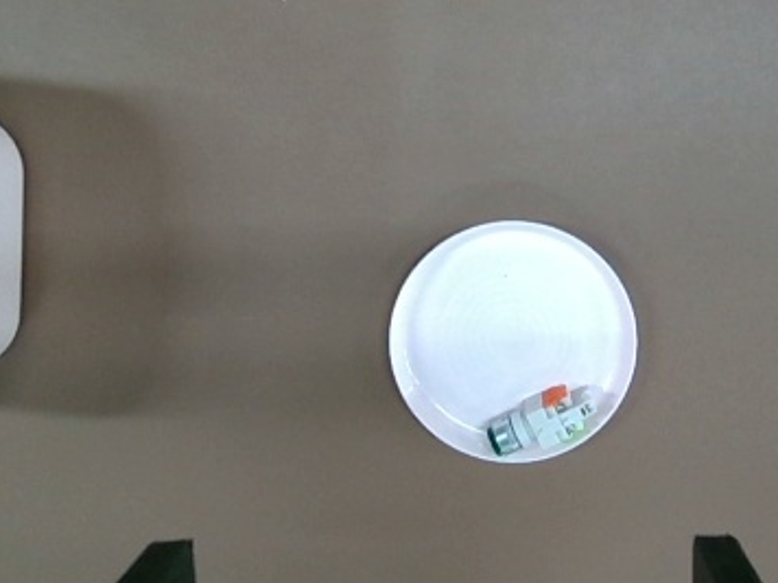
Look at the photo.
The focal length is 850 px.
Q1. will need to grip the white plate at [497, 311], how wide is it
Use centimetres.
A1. about 18.6 centimetres

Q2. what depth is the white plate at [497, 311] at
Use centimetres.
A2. about 64.2 centimetres

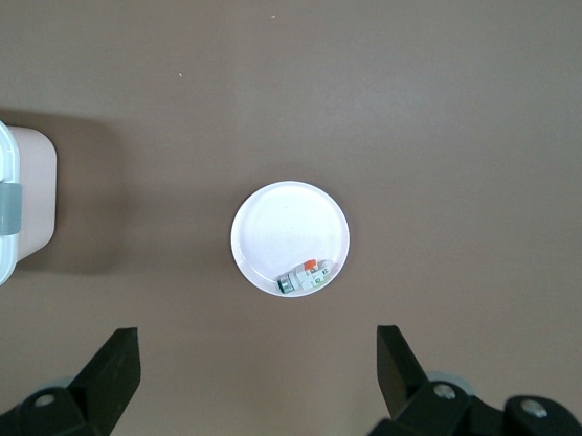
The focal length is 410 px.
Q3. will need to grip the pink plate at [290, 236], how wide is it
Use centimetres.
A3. about 18.5 centimetres

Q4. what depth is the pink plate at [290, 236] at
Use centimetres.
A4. about 64.5 centimetres

